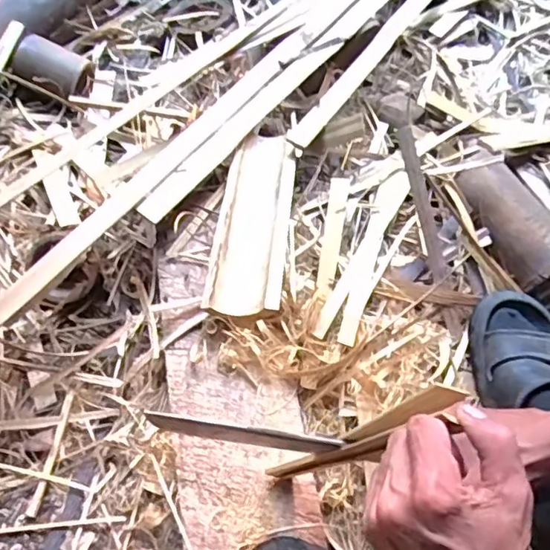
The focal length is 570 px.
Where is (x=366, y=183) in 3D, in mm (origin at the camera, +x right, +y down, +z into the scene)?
(103, -103, 639)

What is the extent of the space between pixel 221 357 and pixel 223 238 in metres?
0.120

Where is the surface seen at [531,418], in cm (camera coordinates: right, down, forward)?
(17.7, 9.9, 39.2)

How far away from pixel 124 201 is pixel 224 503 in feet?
1.014

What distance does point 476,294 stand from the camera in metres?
0.620

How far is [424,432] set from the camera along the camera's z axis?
31.1 cm

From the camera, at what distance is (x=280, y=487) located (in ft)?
1.627

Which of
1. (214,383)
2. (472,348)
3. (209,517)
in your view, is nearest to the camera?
(209,517)

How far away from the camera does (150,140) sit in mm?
662

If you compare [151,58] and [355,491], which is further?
[151,58]

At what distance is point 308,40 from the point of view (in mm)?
693

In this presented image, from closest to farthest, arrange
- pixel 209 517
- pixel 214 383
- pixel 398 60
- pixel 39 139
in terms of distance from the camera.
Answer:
pixel 209 517 < pixel 214 383 < pixel 39 139 < pixel 398 60

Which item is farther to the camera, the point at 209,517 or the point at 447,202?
the point at 447,202

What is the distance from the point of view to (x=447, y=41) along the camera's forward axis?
31.74 inches

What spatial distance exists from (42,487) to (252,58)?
1.793ft

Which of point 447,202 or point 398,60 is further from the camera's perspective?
point 398,60

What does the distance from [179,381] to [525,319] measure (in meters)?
0.367

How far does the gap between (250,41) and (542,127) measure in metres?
0.393

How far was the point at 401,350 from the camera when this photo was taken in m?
0.548

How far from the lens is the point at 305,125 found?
62.7 cm

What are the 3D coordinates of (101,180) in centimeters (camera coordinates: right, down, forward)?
(-19.0, -10.4, 62.1)

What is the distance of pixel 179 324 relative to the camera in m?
0.556

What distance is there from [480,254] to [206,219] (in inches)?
11.91
